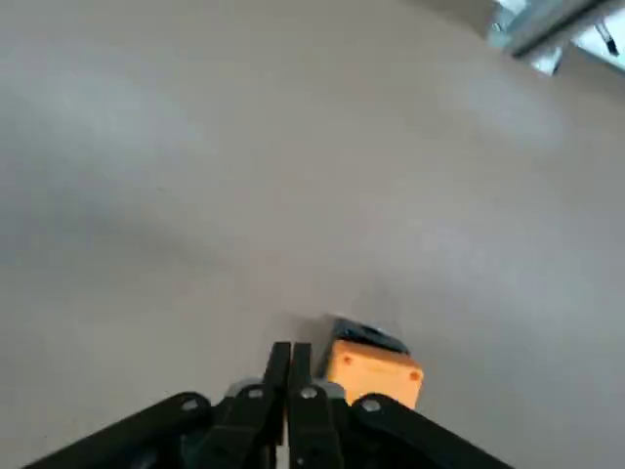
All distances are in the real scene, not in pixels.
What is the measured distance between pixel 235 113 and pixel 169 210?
0.377ft

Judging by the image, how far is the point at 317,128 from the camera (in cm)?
37.2

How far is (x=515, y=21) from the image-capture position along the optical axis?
344 mm

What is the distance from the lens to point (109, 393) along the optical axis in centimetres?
38.2

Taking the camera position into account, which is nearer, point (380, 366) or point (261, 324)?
point (380, 366)

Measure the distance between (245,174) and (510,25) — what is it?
285 mm

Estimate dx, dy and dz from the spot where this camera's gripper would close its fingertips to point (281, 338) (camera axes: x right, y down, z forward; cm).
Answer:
(-2.5, 5.0, 23.0)

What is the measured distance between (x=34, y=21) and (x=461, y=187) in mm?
440

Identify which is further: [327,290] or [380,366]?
[327,290]

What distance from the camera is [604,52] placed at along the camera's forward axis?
36.4 centimetres

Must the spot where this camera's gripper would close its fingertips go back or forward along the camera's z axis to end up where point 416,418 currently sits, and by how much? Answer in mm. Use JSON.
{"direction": "back", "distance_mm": 59}

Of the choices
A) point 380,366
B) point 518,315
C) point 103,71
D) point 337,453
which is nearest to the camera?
point 337,453

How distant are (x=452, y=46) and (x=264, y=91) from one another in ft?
0.626

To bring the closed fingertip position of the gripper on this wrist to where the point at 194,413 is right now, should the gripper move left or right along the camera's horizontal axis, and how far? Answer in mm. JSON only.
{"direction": "left", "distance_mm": 24}

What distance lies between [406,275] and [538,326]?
15.3cm

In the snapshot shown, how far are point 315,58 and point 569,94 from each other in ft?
0.846

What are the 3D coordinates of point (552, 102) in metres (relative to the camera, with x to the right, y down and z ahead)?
(0.240, -0.139, 0.378)

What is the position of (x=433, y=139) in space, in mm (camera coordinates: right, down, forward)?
(119, -100, 377)

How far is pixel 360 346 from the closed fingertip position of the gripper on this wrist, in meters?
0.183

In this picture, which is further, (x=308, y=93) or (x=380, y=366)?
(x=308, y=93)

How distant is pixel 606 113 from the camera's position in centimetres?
38.1

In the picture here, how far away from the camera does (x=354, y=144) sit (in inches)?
14.75

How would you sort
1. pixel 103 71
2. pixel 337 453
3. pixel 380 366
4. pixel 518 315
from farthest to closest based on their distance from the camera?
pixel 518 315 → pixel 103 71 → pixel 380 366 → pixel 337 453

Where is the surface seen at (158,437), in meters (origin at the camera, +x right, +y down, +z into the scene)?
(-0.039, 0.049, 0.093)

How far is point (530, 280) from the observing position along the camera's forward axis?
392 mm

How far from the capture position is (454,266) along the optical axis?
1.271 feet

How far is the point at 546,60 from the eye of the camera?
368mm
